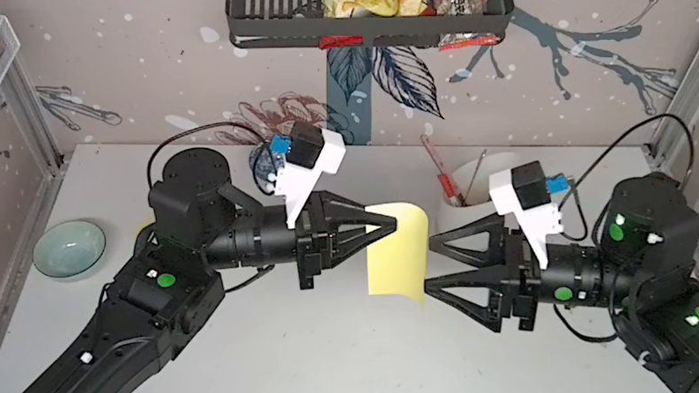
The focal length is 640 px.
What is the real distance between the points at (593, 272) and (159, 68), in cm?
83.9
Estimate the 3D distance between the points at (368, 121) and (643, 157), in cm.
53.4
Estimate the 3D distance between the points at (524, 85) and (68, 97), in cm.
85.1
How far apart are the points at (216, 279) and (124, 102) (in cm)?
74.1
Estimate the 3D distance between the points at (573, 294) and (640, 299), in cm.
5.7
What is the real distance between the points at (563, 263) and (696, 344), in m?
0.12
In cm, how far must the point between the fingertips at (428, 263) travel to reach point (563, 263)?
12.5
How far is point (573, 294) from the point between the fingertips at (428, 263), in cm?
13.6
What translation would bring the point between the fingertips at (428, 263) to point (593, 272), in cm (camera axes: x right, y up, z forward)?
13.9, -0.3, -5.7
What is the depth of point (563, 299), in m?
0.59
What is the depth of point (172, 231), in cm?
55.3
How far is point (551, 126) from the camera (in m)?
1.25
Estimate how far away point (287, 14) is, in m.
0.94
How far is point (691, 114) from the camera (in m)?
1.19
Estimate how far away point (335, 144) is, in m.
0.57
